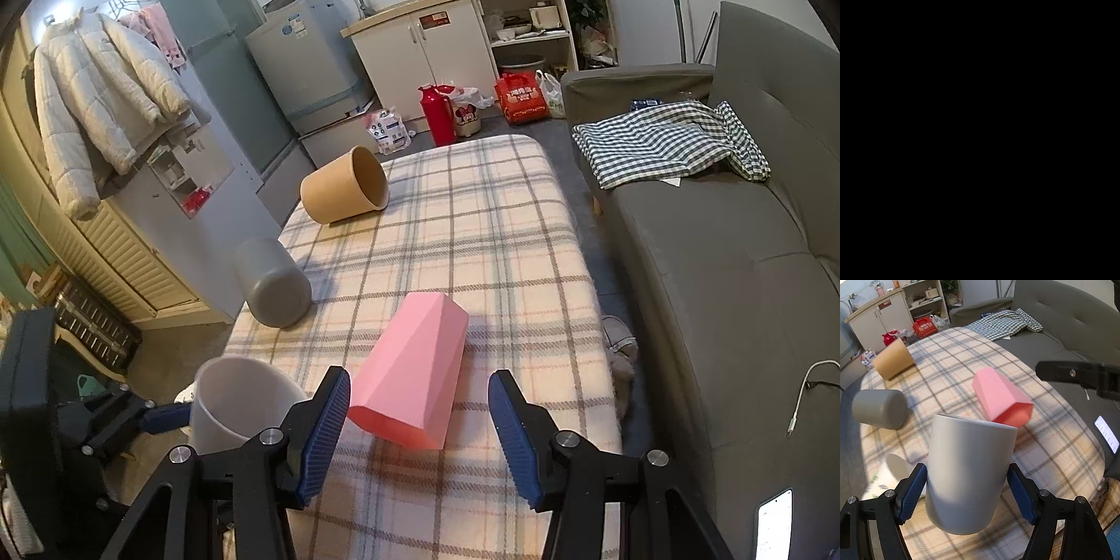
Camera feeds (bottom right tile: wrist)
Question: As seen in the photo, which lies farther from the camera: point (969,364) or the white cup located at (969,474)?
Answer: Point (969,364)

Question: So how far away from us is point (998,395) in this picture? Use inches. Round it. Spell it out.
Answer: Seven inches

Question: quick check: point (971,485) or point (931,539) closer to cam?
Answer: Point (971,485)

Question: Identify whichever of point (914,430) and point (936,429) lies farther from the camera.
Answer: Point (914,430)

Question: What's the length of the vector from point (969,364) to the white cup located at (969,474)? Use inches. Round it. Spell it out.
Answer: Ten inches

